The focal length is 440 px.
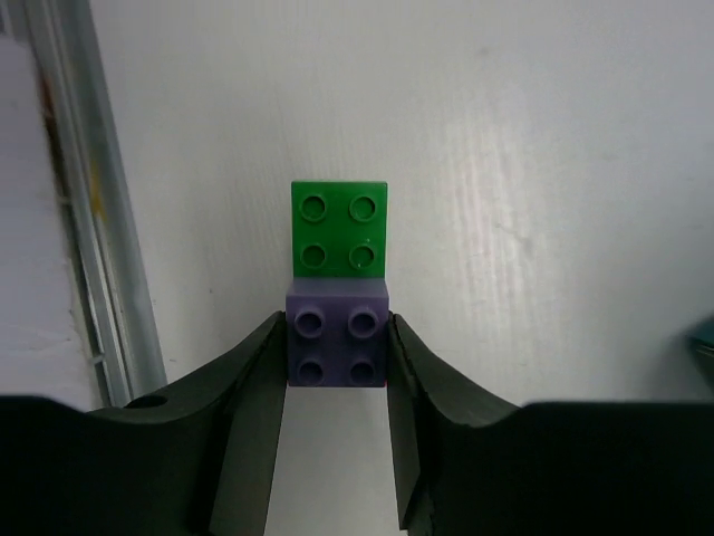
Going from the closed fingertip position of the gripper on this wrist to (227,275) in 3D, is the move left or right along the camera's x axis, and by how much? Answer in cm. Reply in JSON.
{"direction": "left", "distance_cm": 6.5}

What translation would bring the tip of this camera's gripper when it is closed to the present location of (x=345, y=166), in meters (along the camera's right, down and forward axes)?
(0.000, -0.073, 0.079)

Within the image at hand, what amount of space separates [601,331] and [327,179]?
163 mm

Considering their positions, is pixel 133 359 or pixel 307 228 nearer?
pixel 307 228

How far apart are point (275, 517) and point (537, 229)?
0.215 m

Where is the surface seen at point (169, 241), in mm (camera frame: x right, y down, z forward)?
(-104, -18, 240)

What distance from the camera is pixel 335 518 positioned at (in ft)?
0.808

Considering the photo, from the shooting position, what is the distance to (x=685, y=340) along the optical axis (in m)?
0.221

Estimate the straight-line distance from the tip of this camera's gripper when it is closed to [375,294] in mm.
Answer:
23

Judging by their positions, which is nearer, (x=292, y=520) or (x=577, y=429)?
(x=577, y=429)

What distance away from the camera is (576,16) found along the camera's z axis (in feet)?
0.698

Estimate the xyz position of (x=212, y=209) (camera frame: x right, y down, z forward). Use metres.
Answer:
(-0.079, -0.035, 0.237)

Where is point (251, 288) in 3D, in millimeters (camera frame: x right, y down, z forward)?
(-58, 8, 239)

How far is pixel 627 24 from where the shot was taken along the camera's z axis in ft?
0.693

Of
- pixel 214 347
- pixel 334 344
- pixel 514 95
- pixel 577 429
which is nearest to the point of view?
pixel 577 429

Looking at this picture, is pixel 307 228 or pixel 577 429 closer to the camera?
pixel 577 429

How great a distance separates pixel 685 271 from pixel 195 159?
26.1 centimetres

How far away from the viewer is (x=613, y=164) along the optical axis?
0.217 meters

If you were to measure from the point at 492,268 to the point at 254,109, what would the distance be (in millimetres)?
150

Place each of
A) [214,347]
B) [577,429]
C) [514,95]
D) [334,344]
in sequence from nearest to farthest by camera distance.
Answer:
[577,429] → [334,344] → [514,95] → [214,347]

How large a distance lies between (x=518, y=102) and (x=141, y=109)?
199mm

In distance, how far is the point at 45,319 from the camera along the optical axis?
0.244m

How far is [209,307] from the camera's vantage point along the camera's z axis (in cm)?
24.2

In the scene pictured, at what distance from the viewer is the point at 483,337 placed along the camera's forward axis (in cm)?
23.0

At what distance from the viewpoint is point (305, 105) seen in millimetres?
228

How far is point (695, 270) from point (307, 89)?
219mm

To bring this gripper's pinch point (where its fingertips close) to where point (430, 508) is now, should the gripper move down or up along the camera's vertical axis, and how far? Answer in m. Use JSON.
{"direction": "down", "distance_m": 0.021}
